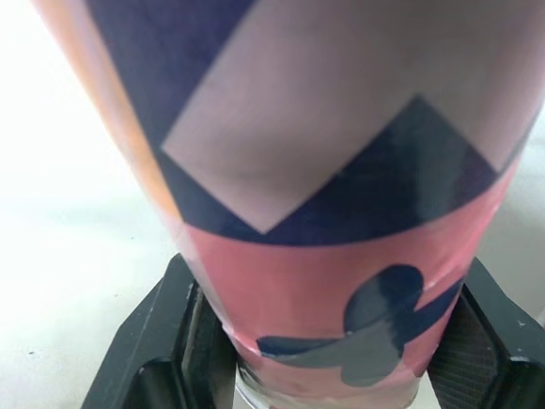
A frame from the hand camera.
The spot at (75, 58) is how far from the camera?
About 4 cm from the camera.
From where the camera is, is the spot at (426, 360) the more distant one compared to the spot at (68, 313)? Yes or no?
no
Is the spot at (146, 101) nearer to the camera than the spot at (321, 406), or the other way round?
That would be the spot at (146, 101).
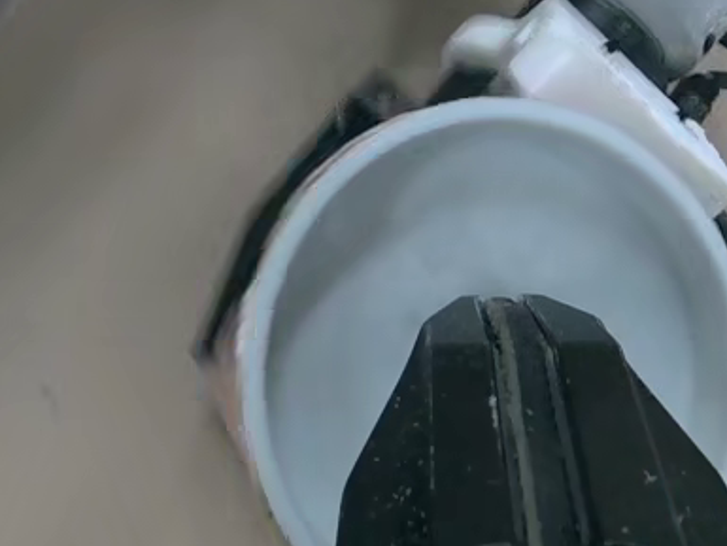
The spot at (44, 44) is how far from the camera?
About 21 cm from the camera.
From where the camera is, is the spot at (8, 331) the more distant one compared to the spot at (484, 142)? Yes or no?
yes
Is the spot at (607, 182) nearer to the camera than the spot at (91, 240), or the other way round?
That would be the spot at (607, 182).
